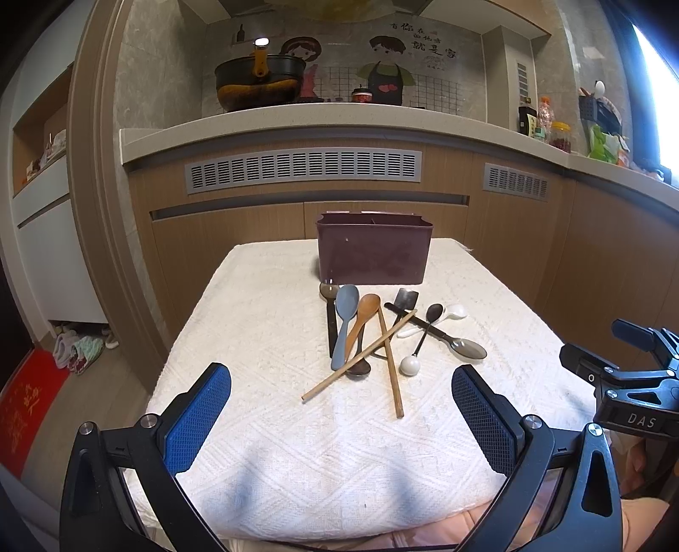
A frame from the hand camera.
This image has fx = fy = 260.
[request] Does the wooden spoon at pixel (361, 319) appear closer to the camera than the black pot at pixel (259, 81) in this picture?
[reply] yes
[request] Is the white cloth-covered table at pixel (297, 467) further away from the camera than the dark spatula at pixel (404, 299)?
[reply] no
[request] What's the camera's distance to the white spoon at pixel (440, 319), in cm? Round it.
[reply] About 35cm from the camera.
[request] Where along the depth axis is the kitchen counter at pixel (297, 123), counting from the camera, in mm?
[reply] Roughly 492mm from the viewpoint.
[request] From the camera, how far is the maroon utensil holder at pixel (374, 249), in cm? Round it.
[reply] 41cm from the camera.
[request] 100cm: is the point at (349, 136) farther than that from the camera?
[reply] no
